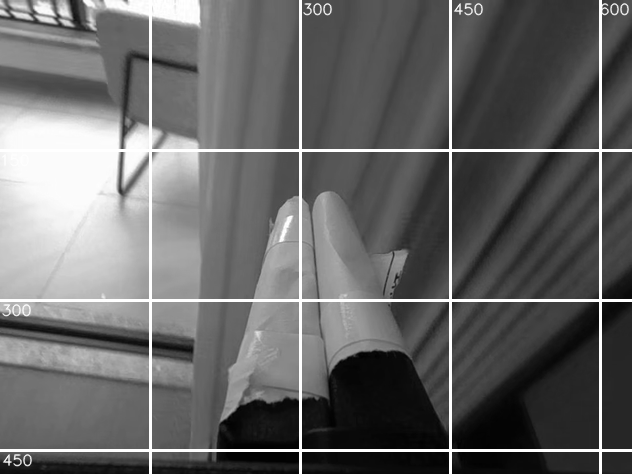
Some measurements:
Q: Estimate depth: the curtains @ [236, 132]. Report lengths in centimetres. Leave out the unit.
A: 38.0
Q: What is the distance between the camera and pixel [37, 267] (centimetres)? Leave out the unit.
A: 139.5
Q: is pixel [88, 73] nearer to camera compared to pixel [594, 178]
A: Nope
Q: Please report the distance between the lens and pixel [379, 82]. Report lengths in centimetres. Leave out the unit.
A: 43.2
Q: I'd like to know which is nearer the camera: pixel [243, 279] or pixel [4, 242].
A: pixel [243, 279]
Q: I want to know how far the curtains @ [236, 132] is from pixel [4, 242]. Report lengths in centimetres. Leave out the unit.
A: 149.4
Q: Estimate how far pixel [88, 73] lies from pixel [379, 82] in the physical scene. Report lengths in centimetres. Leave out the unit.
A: 226.9
